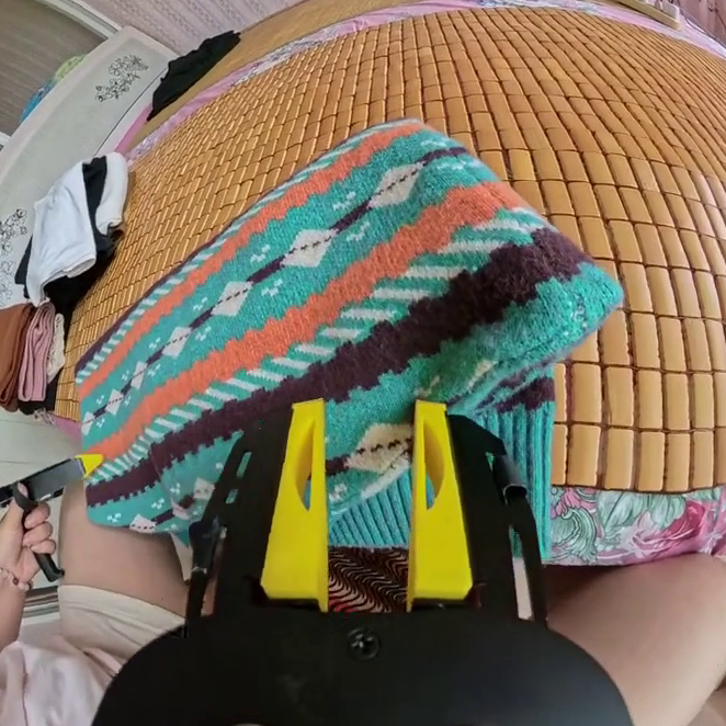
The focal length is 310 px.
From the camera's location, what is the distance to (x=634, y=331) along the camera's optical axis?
0.184 metres

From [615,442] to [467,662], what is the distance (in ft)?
0.702

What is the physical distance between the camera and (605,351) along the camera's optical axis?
0.190 meters

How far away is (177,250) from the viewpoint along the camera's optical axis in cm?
44.5

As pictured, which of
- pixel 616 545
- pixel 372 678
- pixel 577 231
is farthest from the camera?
pixel 577 231

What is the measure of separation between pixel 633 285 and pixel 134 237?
85.3 cm

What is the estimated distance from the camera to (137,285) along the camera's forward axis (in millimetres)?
478

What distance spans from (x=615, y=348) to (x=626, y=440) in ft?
0.227

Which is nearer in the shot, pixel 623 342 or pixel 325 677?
pixel 325 677

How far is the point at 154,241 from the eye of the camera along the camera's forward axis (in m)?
0.504

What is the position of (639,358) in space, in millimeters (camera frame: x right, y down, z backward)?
(210, -11, -179)

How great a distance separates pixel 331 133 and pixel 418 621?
502mm

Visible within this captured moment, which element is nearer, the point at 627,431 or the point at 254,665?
the point at 254,665

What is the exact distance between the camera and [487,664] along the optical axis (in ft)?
0.109

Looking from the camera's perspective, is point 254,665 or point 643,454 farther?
point 643,454

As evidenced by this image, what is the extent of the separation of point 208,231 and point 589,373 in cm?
49.8

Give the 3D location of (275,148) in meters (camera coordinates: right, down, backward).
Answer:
(-0.136, -0.341, -0.418)

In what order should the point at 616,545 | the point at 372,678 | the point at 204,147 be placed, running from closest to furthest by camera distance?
1. the point at 372,678
2. the point at 616,545
3. the point at 204,147

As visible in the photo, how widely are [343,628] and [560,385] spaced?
0.709 ft

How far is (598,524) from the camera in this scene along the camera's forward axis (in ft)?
0.536

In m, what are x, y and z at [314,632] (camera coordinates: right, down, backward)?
(-0.009, 0.047, -0.041)

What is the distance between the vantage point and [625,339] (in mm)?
186

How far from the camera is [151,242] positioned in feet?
1.666
